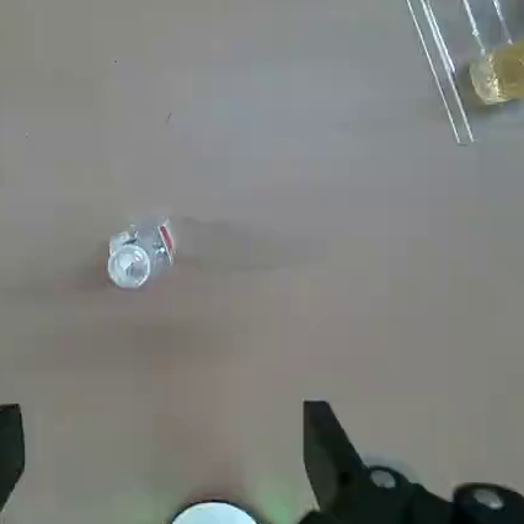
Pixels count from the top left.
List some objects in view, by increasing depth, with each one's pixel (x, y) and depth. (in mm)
- white round object: [129, 266], 458 mm
- clear plastic bottle: [139, 254], 461 mm

